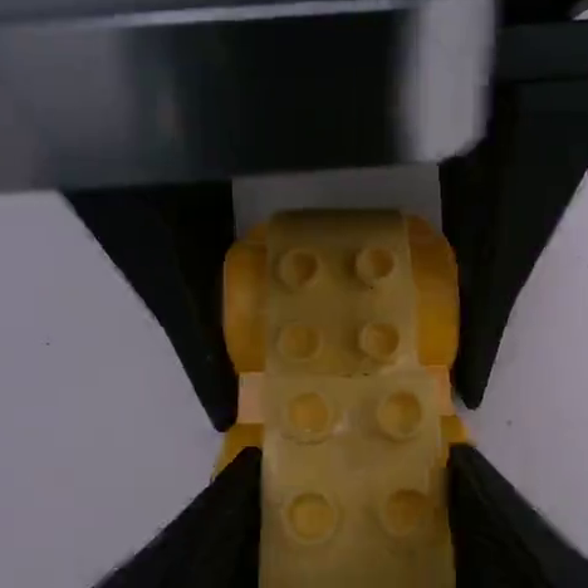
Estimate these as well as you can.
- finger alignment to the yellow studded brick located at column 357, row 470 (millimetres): left 1, then up 10
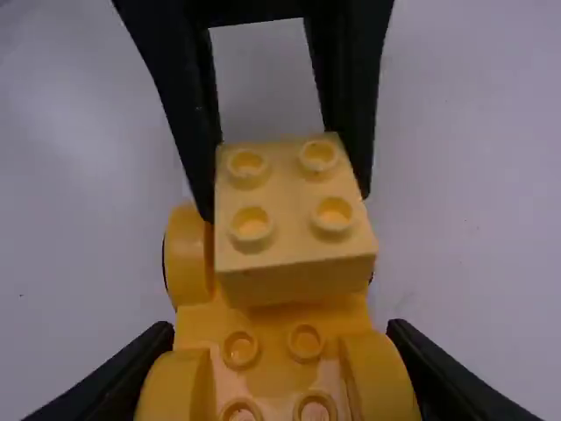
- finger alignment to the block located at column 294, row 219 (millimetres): right 2, then up 41
